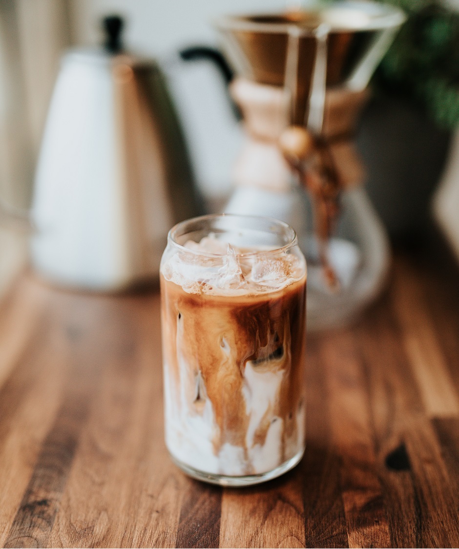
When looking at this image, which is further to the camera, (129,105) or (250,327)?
(129,105)

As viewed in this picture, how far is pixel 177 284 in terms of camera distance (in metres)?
0.41

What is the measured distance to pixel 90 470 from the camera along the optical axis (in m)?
0.47

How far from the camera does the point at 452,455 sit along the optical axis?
486mm

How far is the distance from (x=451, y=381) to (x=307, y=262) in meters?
0.23

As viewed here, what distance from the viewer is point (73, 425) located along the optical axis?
52 cm

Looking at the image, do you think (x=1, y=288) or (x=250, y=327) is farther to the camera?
(x=1, y=288)

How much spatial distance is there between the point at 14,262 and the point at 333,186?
48 centimetres

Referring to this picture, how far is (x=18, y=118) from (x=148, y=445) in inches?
24.1

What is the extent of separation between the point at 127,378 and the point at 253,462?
203mm

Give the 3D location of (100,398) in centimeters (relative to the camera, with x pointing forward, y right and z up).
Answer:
(56, -12, -12)

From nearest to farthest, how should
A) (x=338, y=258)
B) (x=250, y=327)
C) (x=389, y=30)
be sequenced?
(x=250, y=327) → (x=389, y=30) → (x=338, y=258)

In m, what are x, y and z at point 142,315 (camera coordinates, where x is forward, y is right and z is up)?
(0.72, -0.11, -0.05)

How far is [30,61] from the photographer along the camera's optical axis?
0.93 meters

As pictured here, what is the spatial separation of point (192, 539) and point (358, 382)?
25cm

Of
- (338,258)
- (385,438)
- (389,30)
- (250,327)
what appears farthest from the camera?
(338,258)

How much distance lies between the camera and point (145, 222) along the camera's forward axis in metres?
0.74

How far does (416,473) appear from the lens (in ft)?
1.53

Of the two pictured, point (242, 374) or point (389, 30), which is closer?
point (242, 374)

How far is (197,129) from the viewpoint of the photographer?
1115mm

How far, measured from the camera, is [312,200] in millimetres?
667

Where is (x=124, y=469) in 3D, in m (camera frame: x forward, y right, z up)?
(0.47, -0.08, -0.16)

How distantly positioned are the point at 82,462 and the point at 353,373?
11.2 inches
